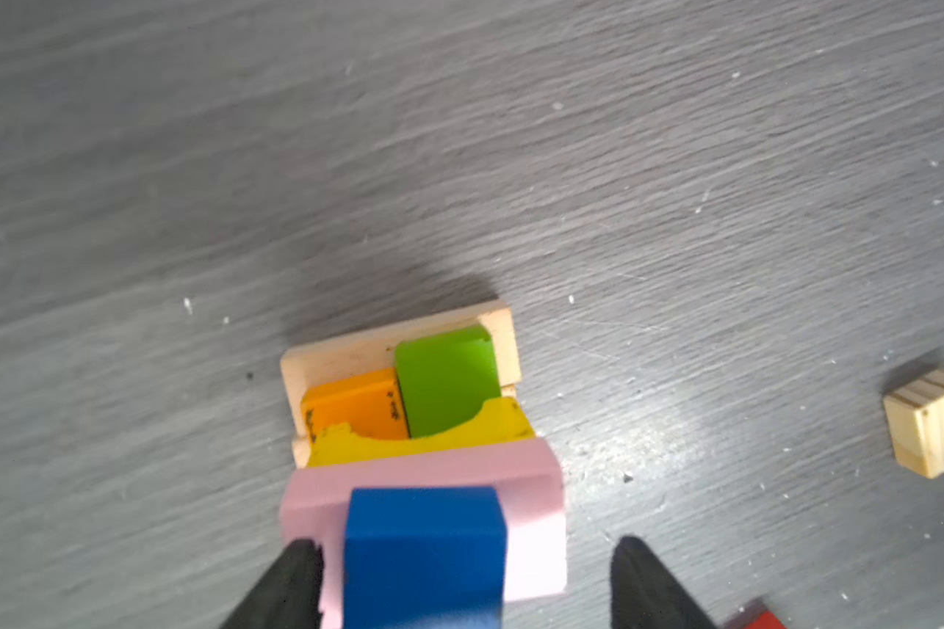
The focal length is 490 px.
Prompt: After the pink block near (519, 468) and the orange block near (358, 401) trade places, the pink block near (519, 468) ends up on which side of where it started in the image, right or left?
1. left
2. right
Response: 1.

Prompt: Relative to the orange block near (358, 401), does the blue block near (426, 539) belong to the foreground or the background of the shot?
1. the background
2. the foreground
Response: 2.

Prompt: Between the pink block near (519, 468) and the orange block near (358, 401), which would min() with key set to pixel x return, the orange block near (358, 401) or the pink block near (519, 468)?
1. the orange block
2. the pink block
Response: 1.

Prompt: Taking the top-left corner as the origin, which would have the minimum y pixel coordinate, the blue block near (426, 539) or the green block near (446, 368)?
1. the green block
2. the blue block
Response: 1.

